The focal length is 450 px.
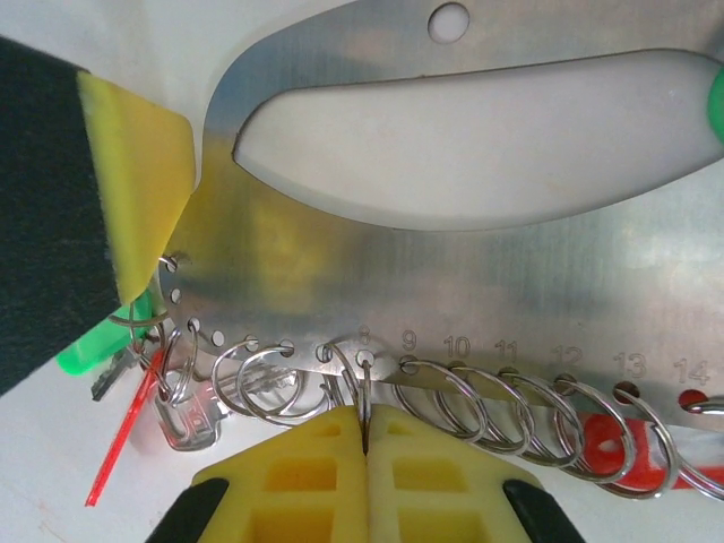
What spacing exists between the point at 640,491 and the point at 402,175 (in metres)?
0.081

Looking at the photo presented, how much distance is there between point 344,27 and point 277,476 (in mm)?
91

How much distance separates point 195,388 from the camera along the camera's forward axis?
0.124 meters

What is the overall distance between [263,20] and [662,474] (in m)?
0.131

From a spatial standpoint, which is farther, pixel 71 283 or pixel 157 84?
pixel 157 84

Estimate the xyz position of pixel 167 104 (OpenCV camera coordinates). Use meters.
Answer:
(-0.051, -0.044, 0.117)

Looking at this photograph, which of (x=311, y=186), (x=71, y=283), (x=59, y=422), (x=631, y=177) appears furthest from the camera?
(x=59, y=422)

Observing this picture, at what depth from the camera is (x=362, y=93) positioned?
99 millimetres

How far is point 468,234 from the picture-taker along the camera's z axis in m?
0.094

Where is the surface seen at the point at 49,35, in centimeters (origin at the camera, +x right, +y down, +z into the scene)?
(-9.0, -6.9, 12.8)

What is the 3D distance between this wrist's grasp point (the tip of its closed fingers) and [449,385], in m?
0.021

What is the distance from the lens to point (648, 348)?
0.085 meters

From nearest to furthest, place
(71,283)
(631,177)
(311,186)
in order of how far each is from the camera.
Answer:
(71,283) → (631,177) → (311,186)

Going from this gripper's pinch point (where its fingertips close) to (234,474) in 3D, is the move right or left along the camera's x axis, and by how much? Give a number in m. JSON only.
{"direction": "left", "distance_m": 0.020}

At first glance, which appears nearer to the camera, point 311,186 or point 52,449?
point 311,186

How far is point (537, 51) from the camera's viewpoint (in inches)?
3.37

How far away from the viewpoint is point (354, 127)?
100 mm

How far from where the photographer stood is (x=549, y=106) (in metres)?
0.086

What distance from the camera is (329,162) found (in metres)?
0.103

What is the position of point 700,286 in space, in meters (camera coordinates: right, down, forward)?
(0.063, 0.003, 0.081)

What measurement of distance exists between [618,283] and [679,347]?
16 millimetres

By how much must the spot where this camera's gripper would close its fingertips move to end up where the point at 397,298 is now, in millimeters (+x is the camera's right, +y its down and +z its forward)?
(7, -28, 6)

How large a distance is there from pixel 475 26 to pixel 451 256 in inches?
1.84

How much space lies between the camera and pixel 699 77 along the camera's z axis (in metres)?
0.077

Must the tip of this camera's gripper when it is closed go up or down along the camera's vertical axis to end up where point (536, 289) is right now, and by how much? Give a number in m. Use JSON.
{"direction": "up", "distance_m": 0.030}

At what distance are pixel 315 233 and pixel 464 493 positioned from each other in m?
0.065

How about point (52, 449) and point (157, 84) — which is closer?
point (157, 84)
